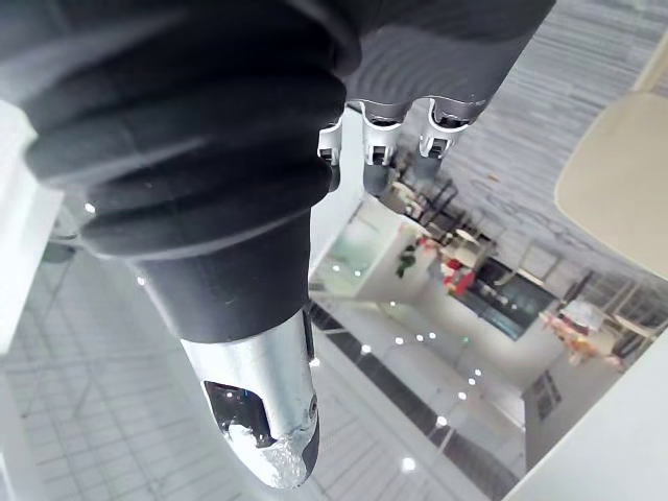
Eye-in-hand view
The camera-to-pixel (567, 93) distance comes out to 140.5 centimeters.
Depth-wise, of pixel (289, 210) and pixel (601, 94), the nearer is pixel (289, 210).
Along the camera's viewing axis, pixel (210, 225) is 6.4 centimeters out.
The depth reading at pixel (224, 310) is 8.1 centimeters.
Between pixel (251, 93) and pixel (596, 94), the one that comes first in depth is pixel (251, 93).
